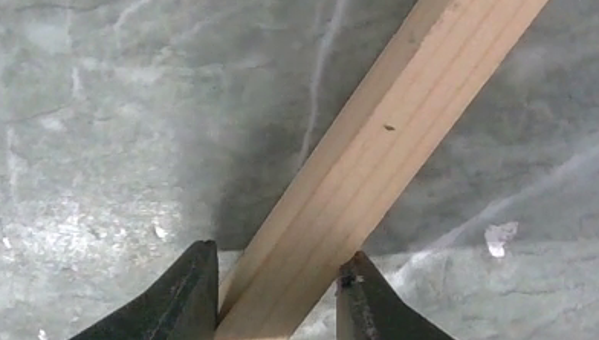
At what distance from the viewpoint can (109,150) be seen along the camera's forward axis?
0.15m

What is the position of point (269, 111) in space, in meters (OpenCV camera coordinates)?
(-0.006, -0.013, 0.144)

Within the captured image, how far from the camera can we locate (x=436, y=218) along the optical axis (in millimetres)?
154

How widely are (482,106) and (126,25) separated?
7.7 centimetres

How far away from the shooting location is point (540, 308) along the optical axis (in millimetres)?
164

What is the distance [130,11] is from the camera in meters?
0.14

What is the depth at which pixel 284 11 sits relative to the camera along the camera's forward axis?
0.14m

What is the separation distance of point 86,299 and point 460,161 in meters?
0.10

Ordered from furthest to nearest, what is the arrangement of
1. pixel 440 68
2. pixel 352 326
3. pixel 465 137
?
pixel 465 137 → pixel 440 68 → pixel 352 326

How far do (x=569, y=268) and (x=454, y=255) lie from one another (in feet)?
0.10

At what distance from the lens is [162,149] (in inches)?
5.80

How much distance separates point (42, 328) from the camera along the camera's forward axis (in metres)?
0.17

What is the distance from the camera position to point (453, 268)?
0.16m

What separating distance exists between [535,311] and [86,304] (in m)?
0.11

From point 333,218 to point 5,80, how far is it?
2.96 inches

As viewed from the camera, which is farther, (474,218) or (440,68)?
(474,218)

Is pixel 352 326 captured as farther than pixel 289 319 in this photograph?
No

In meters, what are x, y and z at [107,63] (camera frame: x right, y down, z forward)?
(-0.040, -0.022, 0.140)

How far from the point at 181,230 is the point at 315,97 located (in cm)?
4.5

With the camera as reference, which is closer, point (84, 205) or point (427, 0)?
point (427, 0)

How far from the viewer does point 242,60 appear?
0.14 metres

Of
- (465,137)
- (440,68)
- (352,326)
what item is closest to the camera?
(352,326)

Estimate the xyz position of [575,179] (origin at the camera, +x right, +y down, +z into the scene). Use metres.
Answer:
(0.063, 0.002, 0.151)
